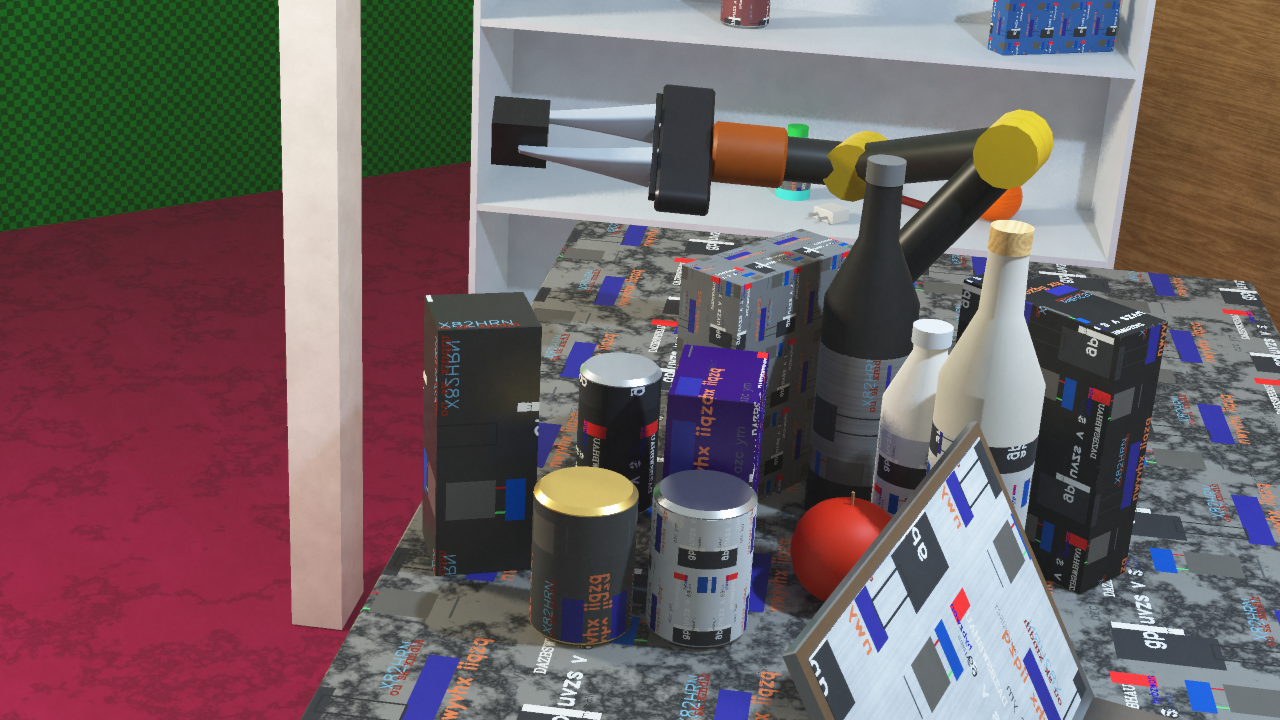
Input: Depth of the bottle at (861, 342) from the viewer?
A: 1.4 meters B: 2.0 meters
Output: A
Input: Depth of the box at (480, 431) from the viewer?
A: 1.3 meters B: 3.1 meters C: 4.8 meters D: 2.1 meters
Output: A
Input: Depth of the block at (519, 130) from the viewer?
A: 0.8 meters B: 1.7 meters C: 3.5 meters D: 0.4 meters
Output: B
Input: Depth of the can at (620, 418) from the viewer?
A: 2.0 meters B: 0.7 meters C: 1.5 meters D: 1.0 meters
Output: C
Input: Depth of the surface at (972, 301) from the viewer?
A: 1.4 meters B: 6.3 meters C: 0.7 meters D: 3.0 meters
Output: A
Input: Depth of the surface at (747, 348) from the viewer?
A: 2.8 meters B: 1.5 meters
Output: B
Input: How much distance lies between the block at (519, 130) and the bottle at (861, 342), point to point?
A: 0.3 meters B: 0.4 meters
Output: B
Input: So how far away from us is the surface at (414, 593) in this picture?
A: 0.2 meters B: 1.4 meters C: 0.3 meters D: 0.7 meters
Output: B
